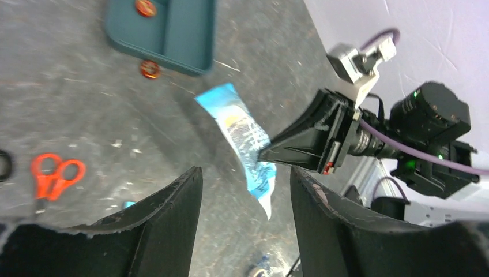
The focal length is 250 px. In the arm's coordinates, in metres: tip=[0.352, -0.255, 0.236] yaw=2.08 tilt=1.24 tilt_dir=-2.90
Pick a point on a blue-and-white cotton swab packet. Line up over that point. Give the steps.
Blue-and-white cotton swab packet: pixel (221, 102)
Spot straight below the gripper: (138, 190)
Error right in the picture ≈ 0.051 m
Error up in the picture ≈ 0.095 m
Picture right, in the arm's axes = (cos(yaw), sin(yaw)) = (cos(2.08), sin(2.08)) = (-0.487, 0.873)
Picture up, in the arm's axes = (-sin(yaw), cos(yaw)) = (-0.873, -0.487)
Move = error right * picture right + error up * picture up = 0.051 * (-0.487, 0.873) + 0.095 * (-0.873, -0.487) = (-0.108, -0.002) m
Target = tip + move = (0.352, -0.255) + (-0.108, -0.002) = (0.244, -0.257) m
Distance to move = sqrt((-0.108)^2 + (-0.002)^2) = 0.108 m
Lined up before moving (within 0.02 m)? 0.108 >= 0.02, so no
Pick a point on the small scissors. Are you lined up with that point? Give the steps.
Small scissors: pixel (51, 186)
Spot straight below the gripper: (138, 190)
Error right in the picture ≈ -0.089 m
Error up in the picture ≈ 0.000 m
Picture right, in the arm's axes = (cos(yaw), sin(yaw)) = (cos(2.08), sin(2.08)) = (-0.487, 0.873)
Picture up, in the arm's axes = (-sin(yaw), cos(yaw)) = (-0.873, -0.487)
Move = error right * picture right + error up * picture up = -0.089 * (-0.487, 0.873) + 0.000 * (-0.873, -0.487) = (0.043, -0.078) m
Target = tip + move = (0.352, -0.255) + (0.043, -0.078) = (0.395, -0.333) m
Distance to move = sqrt(0.043^2 + (-0.078)^2) = 0.089 m
Lined up (within 0.02 m)? 0.089 >= 0.02, so no
